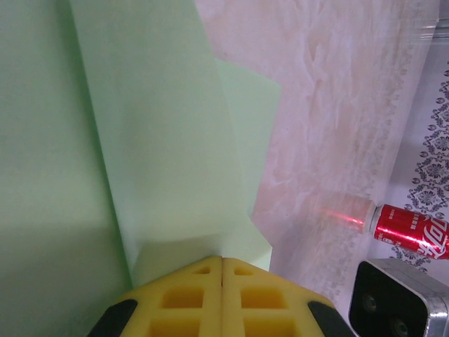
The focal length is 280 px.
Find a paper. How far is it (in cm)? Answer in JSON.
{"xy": [170, 144], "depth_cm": 7.1}
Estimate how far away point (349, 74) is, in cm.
18.3
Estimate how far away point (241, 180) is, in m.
0.101
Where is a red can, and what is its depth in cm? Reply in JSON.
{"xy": [419, 233], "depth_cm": 43.8}
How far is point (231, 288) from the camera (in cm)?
7.0
